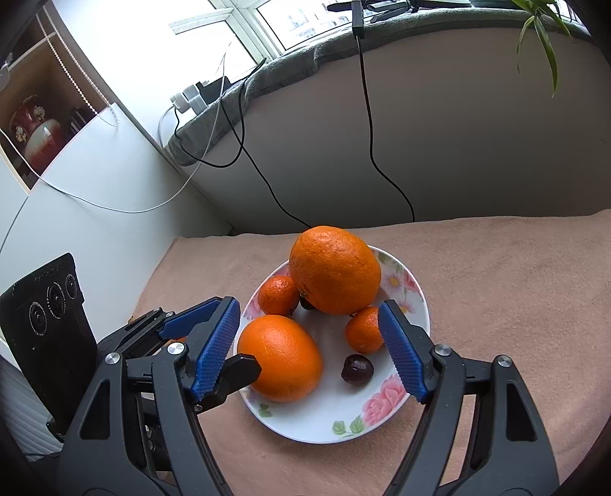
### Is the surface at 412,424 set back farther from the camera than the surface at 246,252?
No

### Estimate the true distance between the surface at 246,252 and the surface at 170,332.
The distance from the surface at 246,252 to the surface at 170,332 is 0.207 metres.

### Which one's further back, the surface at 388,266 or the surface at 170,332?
Between the surface at 170,332 and the surface at 388,266, the one that lies farther from the camera is the surface at 388,266.

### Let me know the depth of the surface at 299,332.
The surface at 299,332 is at a depth of 0.171 metres.

